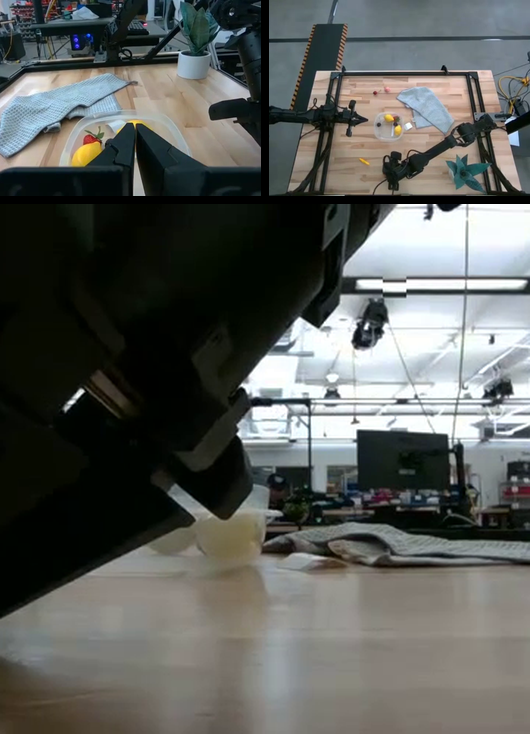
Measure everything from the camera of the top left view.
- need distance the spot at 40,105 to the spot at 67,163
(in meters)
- 0.216m.
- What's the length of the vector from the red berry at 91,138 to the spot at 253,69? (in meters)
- 0.268m.
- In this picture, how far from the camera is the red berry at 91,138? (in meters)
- 0.282m.
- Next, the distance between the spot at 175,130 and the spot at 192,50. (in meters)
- 0.354m.
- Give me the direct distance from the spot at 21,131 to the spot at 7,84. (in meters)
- 0.325m.
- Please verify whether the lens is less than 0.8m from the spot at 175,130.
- Yes.
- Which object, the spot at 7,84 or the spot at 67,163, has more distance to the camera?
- The spot at 7,84.
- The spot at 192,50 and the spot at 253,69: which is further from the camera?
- The spot at 192,50.
